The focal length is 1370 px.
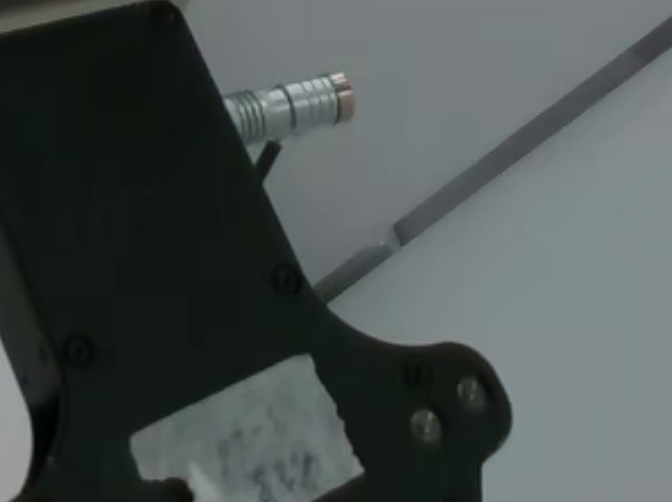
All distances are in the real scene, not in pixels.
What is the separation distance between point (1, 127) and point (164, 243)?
26 millimetres

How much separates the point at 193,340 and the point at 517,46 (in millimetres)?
537

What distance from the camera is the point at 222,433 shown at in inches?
6.70

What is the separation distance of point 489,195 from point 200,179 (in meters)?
0.54

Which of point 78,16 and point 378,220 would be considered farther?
point 378,220

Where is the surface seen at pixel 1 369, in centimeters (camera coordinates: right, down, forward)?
(-9.7, 3.5, 39.2)

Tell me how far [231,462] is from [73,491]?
0.02 meters

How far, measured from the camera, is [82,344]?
0.550ft

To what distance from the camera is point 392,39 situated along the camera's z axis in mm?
688

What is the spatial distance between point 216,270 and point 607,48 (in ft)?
1.78

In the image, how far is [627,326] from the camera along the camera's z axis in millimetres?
594

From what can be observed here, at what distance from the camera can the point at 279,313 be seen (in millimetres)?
179

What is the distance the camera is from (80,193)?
0.17 m

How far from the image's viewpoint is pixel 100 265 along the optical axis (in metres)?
0.17

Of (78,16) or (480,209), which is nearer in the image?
(78,16)

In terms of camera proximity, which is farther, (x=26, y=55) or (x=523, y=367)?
(x=523, y=367)

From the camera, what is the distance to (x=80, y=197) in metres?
0.17

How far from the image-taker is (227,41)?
27.35 inches

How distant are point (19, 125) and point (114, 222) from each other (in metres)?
0.02

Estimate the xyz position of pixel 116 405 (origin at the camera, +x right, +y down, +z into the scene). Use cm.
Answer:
(-2.7, 1.9, 16.6)

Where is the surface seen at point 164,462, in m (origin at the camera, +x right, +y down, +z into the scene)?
(-0.021, 0.026, 0.166)
